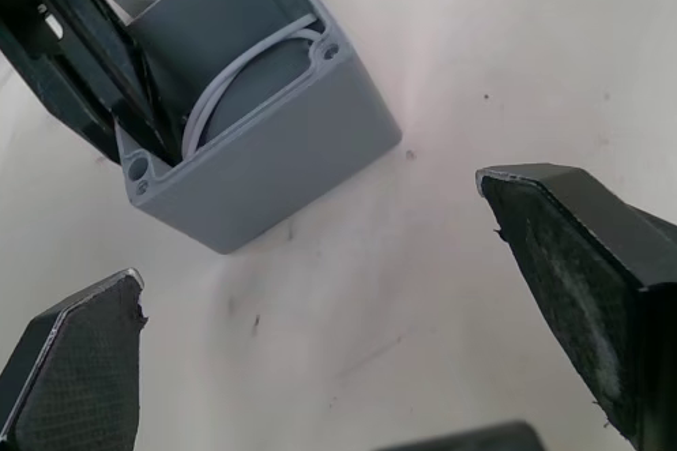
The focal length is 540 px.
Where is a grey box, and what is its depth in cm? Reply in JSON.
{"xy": [301, 120], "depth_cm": 13.9}
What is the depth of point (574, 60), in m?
0.155
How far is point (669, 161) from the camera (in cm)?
13.3
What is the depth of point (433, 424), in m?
0.126
